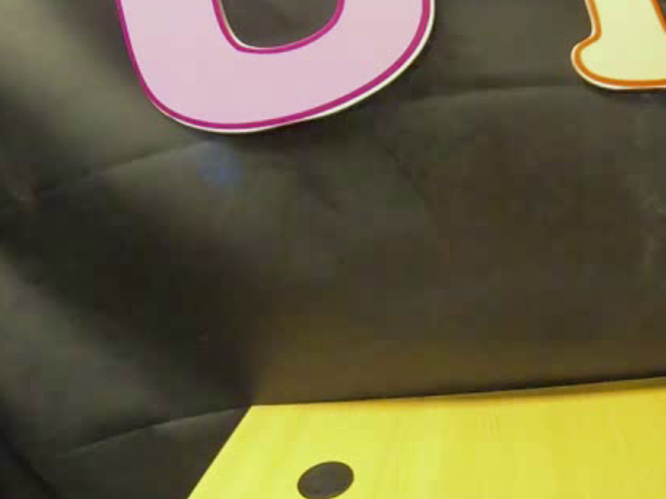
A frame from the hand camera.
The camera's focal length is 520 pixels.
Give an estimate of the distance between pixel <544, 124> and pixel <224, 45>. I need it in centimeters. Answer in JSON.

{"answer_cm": 24.3}

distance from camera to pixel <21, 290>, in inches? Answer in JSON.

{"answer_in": 19.3}

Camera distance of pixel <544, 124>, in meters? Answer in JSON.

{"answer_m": 0.334}

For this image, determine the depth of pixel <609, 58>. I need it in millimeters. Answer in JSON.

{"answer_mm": 300}

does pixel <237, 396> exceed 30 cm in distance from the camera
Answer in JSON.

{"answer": true}

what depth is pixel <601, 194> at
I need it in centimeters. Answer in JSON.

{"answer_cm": 34.4}

